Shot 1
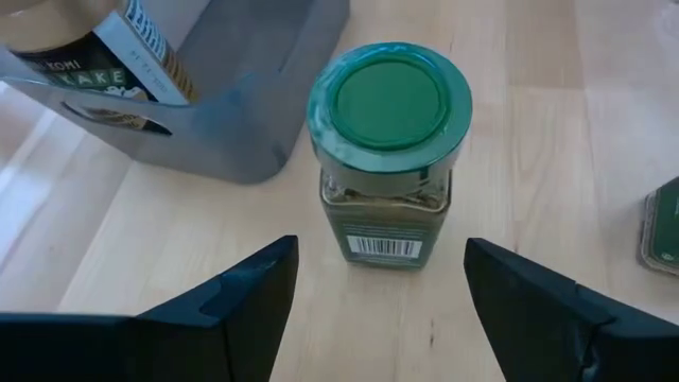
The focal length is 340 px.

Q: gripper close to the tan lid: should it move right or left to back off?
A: right
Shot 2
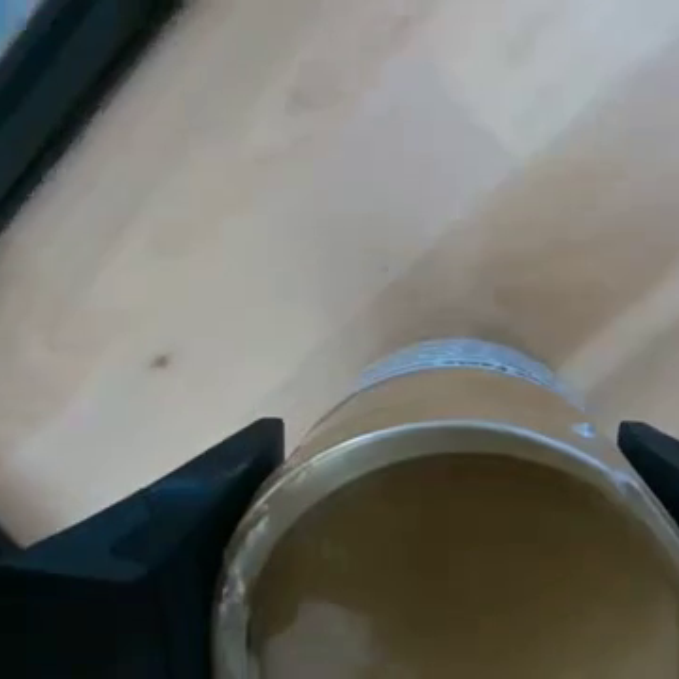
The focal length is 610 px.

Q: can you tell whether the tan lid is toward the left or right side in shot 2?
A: right
